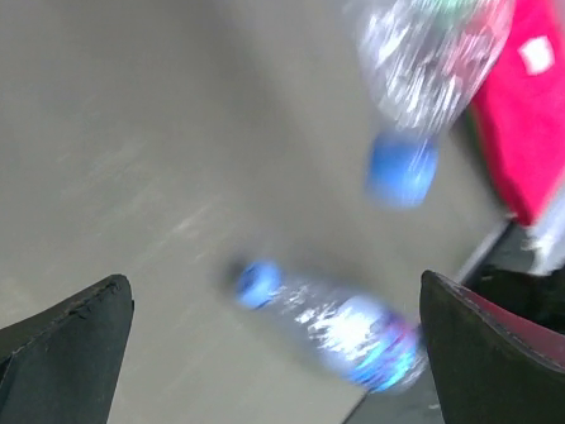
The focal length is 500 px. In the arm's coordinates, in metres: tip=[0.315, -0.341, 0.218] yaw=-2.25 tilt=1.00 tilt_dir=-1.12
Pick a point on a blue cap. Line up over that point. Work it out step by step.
Blue cap: pixel (256, 285)
Going straight down, the gripper lands at: (104, 251)
Error right in the picture ≈ 0.107 m
Error up in the picture ≈ -0.028 m
Picture right, in the arm's axes = (cos(yaw), sin(yaw)) = (cos(-2.25), sin(-2.25)) = (-0.628, -0.778)
Picture up, in the arm's axes = (-sin(yaw), cos(yaw)) = (0.778, -0.628)
Move = error right * picture right + error up * picture up = 0.107 * (-0.628, -0.778) + (-0.028) * (0.778, -0.628) = (-0.089, -0.066) m
Goal = tip + move = (0.315, -0.341) + (-0.089, -0.066) = (0.226, -0.407) m
Distance to move = sqrt((-0.089)^2 + (-0.066)^2) = 0.111 m
Lined up before the move (within 0.02 m)? 0.111 >= 0.02, so no
